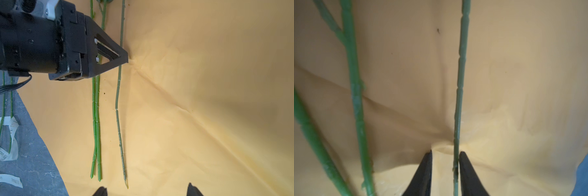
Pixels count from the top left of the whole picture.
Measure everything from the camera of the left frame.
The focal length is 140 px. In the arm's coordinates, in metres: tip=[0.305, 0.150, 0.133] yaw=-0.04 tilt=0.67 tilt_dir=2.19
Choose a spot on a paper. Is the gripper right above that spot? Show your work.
Paper: pixel (203, 103)
Going straight down, the gripper lands at: (181, 156)
Error right in the image ≈ 0.032 m
Error up in the image ≈ 0.069 m
Image right, in the arm's axes = (cos(yaw), sin(yaw)) = (cos(-0.04), sin(-0.04)) = (0.999, -0.040)
Image up, in the arm's axes = (-sin(yaw), cos(yaw)) = (0.040, 0.999)
Move = error right × image right + error up × image up = 0.032 × (0.999, -0.040) + 0.069 × (0.040, 0.999) = (0.035, 0.068) m
New position = tip + move = (0.305, 0.150) + (0.035, 0.068) = (0.340, 0.218) m
Distance to move = √(0.035² + 0.068²) = 0.076 m
Lined up (within 0.02 m)? 0.076 ≥ 0.02, so no
